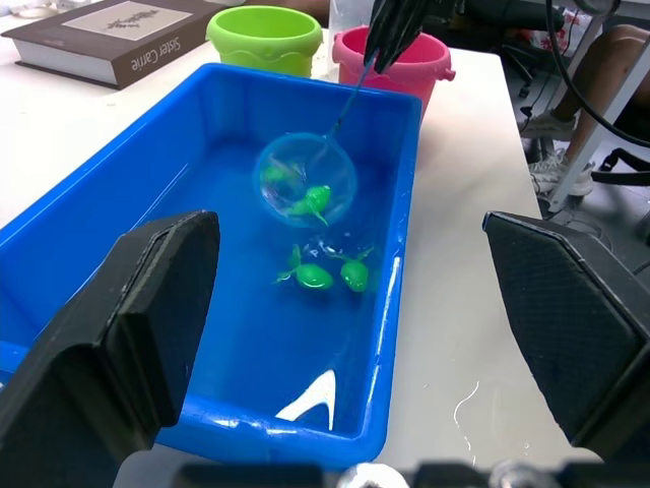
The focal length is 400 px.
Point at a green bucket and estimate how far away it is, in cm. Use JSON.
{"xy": [278, 40], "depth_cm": 35.4}
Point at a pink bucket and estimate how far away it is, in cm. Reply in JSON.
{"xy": [423, 65], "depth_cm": 33.6}
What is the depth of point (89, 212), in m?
0.228
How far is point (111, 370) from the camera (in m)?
0.055
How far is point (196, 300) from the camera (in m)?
0.078
